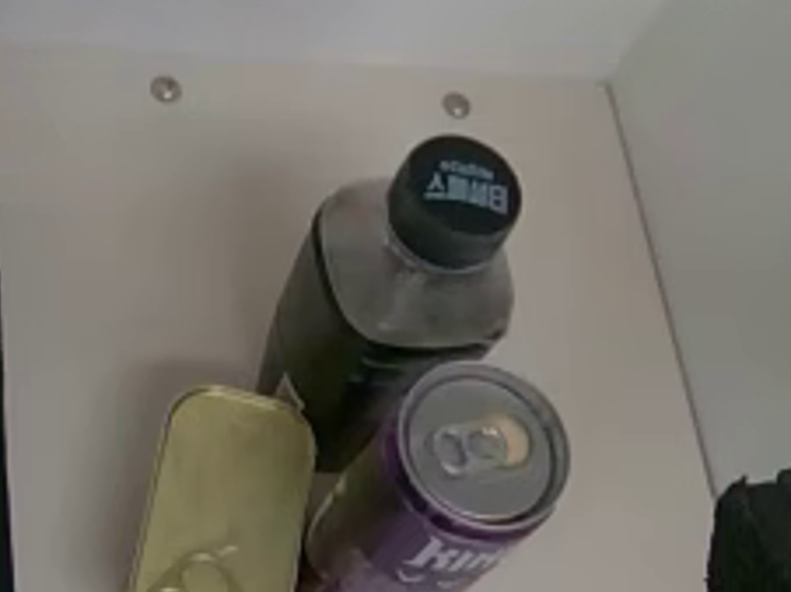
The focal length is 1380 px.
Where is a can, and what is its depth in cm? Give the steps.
Location: (460, 478)
Edges: (350, 463), (483, 571)
Size in the image = √((483 − 350)² + (571 − 463)²) = 171 px
Real size ≈ 5.2 cm
Depth = focal length × real size / size in the image = 1380 × 5.2 / 171 = 42.0 cm
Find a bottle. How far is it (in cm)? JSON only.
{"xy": [397, 288], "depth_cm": 44.7}
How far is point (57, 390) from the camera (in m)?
0.54
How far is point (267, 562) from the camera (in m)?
0.49
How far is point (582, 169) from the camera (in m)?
0.67
